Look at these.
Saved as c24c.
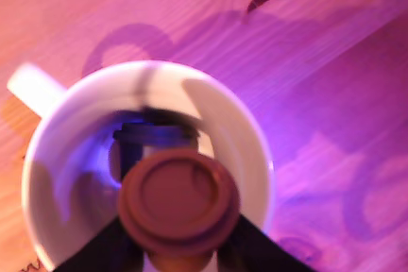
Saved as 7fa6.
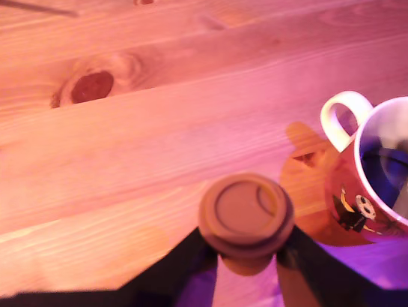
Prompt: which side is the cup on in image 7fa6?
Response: Right

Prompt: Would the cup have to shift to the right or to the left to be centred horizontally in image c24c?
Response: Right

